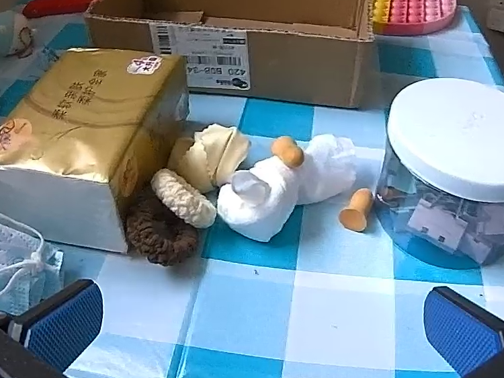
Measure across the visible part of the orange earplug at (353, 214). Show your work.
Physical span: about 2.6 cm
Opposite edges: (350, 230), (360, 189)
Apparent span = sqrt((360 - 350)^2 + (230 - 189)^2) = 42 px
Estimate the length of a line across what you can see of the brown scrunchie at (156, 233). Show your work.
Physical span: about 4.1 cm
Opposite edges: (129, 208), (186, 257)
Apparent span = sqrt((186 - 129)^2 + (257 - 208)^2) = 75 px
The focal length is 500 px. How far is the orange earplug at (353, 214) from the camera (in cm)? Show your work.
Distance = focal length * physical span / apparent span = 500 * 2.6 / 42 = 31.0 cm
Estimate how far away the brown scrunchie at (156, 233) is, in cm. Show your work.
Distance = focal length * physical span / apparent span = 500 * 4.1 / 75 = 27.3 cm
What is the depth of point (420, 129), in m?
0.264
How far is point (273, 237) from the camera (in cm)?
29.6
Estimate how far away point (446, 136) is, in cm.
25.9
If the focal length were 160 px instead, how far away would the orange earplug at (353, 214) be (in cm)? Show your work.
Distance = focal length * physical span / apparent span = 160 * 2.6 / 42 = 9.9 cm
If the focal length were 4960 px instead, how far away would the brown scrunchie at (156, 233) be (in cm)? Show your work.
Distance = focal length * physical span / apparent span = 4960 * 4.1 / 75 = 271.1 cm
